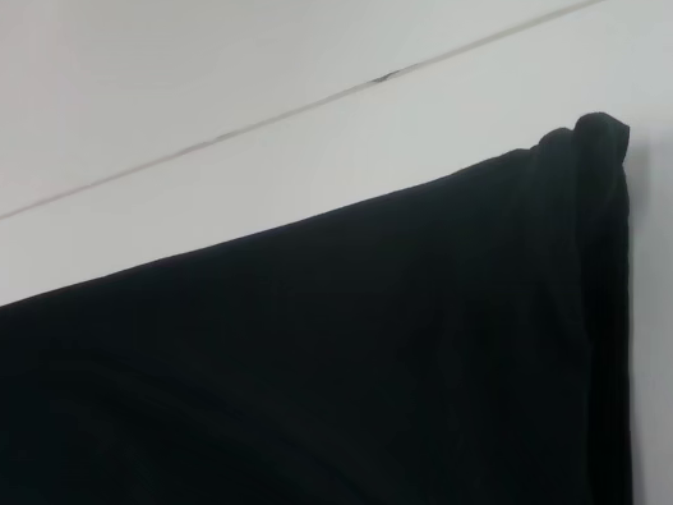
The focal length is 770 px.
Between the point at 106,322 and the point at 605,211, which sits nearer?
the point at 605,211

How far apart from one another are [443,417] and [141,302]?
198mm

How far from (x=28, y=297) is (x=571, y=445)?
362mm

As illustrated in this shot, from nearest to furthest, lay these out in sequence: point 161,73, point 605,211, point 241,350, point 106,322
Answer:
point 605,211 → point 241,350 → point 106,322 → point 161,73

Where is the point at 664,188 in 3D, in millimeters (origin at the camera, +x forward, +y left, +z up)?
(272, -115, 22)

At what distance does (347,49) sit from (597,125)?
179 mm

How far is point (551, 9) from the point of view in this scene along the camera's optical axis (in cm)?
35.3

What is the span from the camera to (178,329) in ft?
1.239

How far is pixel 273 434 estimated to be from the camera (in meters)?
0.310

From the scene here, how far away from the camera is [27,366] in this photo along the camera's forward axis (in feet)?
1.437

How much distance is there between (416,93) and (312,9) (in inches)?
5.34

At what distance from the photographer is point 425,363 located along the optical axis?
0.286m

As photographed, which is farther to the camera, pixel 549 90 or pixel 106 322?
pixel 106 322

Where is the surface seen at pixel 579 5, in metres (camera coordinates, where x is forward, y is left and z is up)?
(0.344, -0.107, 0.109)

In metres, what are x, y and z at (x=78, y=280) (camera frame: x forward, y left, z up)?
(0.467, 0.155, -0.017)

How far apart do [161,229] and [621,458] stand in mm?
290

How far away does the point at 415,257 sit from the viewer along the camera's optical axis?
313 millimetres

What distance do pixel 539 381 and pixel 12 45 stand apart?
70.1 cm

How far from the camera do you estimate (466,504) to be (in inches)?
9.88

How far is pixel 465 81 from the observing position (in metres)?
0.361

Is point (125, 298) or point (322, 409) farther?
point (125, 298)

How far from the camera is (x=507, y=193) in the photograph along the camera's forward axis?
0.305 m

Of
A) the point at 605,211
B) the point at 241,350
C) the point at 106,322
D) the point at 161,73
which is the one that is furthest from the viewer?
the point at 161,73
